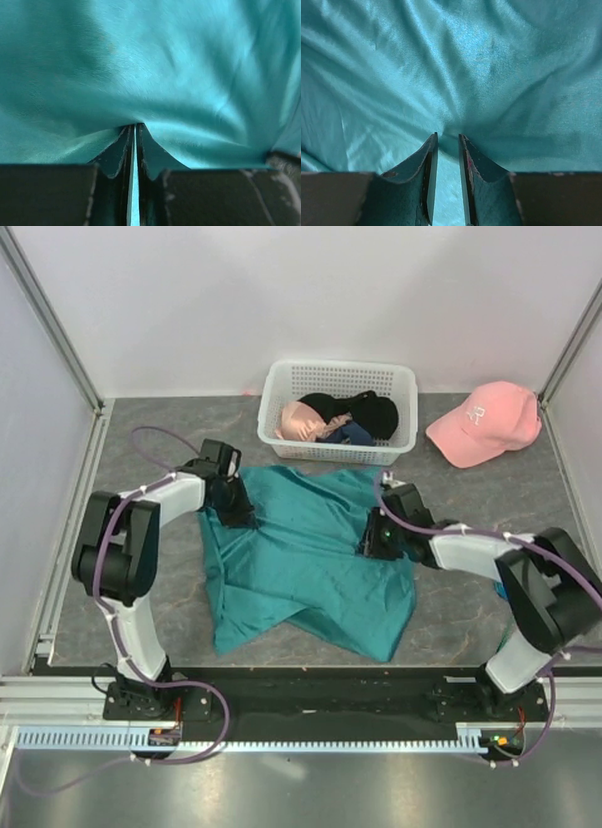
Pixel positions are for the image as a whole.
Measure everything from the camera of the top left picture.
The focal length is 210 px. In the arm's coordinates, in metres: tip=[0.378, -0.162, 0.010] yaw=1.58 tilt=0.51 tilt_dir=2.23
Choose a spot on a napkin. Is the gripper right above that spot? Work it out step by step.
Napkin: pixel (150, 49)
Where the gripper would land: (133, 125)
Gap right in the image ≈ 0.011 m
Gap up in the image ≈ 0.054 m
Image right, in the arm's axes = (cos(yaw), sin(yaw)) = (cos(1.58), sin(1.58)) = (-0.009, 1.000)
Image up, in the arm's axes = (-sin(yaw), cos(yaw)) = (-1.000, -0.009)
Move = gap right · image right + gap up · image up = 0.011 · (-0.009, 1.000) + 0.054 · (-1.000, -0.009) = (-0.054, 0.011) m
New position = tip + move = (0.378, -0.162) + (-0.054, 0.011) = (0.324, -0.151) m
Length of the move = √((-0.054)² + 0.011²) = 0.055 m
Lined up (within 0.02 m)? 0.055 ≥ 0.02, so no
